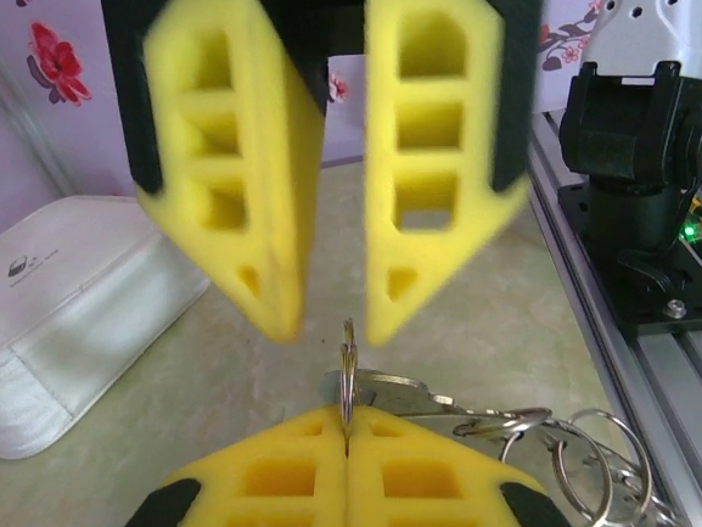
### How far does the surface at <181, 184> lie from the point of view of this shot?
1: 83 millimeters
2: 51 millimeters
1: 83 millimeters

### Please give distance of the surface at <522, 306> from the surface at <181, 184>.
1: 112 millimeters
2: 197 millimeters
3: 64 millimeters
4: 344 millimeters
4: 344 millimeters

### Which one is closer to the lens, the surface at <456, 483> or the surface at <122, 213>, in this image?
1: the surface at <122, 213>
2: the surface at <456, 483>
2: the surface at <456, 483>

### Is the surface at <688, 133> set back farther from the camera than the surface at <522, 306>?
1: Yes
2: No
2: No

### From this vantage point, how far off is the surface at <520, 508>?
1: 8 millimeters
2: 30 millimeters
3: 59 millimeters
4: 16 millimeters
3: 59 millimeters

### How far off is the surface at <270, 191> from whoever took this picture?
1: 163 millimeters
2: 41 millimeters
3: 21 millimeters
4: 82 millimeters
4: 82 millimeters

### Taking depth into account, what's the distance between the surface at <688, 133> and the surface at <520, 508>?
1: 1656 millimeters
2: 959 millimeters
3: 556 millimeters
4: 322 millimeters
4: 322 millimeters

